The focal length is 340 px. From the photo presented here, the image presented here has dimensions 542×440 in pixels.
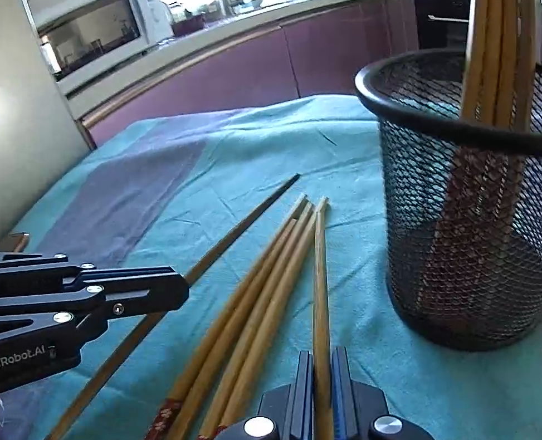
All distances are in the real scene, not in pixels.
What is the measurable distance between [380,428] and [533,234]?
2.56 inches

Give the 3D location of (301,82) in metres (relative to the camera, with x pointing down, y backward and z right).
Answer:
(-0.473, -1.103, 0.091)

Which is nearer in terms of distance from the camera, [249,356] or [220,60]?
[249,356]

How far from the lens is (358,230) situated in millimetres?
173

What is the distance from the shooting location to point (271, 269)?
0.541 feet

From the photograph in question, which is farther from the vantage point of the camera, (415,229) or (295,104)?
(295,104)

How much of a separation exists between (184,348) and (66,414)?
71 mm

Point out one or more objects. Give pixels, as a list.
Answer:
- black mesh holder (484, 237)

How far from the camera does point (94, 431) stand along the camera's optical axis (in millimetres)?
122

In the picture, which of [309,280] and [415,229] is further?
[309,280]

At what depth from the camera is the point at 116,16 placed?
2.312 ft

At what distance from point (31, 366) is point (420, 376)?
0.133 meters

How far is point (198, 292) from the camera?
0.561 feet

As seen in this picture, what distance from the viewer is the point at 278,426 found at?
7.0 centimetres

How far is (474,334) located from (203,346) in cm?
10.9

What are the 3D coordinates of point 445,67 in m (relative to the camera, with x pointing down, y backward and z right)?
(-0.062, -0.111, 0.064)

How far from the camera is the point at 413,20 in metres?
1.762

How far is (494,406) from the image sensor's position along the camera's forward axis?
0.086m
